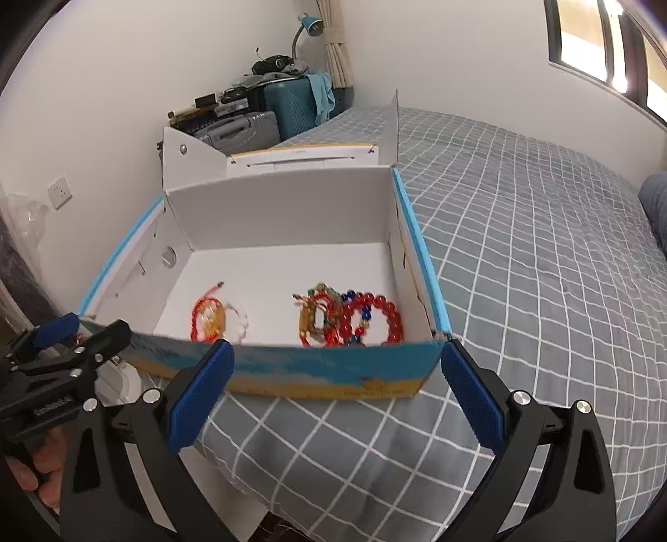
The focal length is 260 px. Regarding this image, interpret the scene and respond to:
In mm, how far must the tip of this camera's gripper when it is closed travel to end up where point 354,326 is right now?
144

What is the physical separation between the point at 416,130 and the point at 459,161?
11.95 inches

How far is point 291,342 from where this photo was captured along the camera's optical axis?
267 mm

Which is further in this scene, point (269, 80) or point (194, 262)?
point (269, 80)

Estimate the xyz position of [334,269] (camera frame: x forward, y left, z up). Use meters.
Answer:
(0.342, 0.007, 0.003)

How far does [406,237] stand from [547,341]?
0.219 meters

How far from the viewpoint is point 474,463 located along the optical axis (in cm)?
15.3

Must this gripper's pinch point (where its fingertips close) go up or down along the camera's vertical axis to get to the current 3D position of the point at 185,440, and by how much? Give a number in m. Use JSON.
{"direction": "down", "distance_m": 0.016}

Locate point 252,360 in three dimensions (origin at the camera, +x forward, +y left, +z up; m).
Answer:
(0.158, 0.059, -0.060)

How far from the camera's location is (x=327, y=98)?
100.4 cm

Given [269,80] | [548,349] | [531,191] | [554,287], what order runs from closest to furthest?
[548,349] < [554,287] < [531,191] < [269,80]

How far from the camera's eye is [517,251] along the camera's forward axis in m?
0.353

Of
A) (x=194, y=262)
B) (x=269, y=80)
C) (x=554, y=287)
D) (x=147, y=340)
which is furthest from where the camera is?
(x=269, y=80)

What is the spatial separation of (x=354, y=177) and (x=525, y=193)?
1.728 ft

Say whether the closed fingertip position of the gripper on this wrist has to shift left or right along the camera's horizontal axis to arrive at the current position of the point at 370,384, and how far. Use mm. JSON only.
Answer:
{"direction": "right", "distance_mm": 23}

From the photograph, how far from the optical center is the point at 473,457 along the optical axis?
158mm

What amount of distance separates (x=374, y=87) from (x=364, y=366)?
1368mm

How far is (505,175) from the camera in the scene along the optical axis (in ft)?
1.963

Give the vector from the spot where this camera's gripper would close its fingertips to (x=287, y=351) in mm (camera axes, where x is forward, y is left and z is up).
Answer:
(15, 32, -10)

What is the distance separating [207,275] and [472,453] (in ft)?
1.306

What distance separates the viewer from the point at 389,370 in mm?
162

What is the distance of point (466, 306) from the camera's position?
11.01 inches

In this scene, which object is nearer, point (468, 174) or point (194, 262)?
point (194, 262)

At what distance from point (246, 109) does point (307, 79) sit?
31.6 cm

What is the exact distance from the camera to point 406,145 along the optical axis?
782 mm

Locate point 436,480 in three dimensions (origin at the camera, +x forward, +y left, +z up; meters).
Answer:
(0.149, -0.080, -0.173)

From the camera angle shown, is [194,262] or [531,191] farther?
[531,191]
